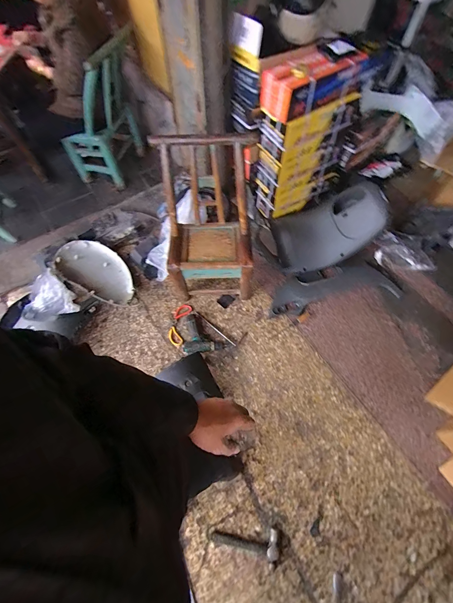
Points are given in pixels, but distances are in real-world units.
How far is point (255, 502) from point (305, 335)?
77.5cm

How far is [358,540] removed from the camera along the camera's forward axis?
1131mm

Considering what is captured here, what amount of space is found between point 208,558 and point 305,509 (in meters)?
0.424

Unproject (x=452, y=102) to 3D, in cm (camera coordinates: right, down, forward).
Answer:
(123.4, -108.9, 156.8)

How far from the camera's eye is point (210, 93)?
4.547ft

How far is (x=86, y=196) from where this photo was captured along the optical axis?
1821mm

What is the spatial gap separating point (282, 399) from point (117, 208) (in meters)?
1.465

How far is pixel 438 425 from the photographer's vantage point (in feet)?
4.218

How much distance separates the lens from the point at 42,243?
163.0 cm

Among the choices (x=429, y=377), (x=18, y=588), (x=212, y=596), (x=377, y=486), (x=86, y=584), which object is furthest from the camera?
(x=429, y=377)

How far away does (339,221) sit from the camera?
153.8 cm

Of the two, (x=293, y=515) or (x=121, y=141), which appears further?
(x=121, y=141)

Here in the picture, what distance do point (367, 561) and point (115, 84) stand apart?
2.492 metres

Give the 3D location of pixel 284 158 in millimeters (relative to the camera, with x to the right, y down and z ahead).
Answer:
(283, -694, 1394)

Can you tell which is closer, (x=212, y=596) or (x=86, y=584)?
(x=86, y=584)

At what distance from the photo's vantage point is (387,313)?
1.522m

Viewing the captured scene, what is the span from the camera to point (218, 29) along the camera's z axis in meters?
1.171

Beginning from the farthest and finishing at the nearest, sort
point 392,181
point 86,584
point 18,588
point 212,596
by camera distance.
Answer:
point 392,181 > point 212,596 > point 86,584 > point 18,588

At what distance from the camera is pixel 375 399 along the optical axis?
1343 mm

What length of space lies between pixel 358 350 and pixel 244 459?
764 millimetres

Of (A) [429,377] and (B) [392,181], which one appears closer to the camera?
(A) [429,377]

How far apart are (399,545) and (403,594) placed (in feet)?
0.498

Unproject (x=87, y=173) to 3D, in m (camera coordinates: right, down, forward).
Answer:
(-0.872, -0.799, 1.794)
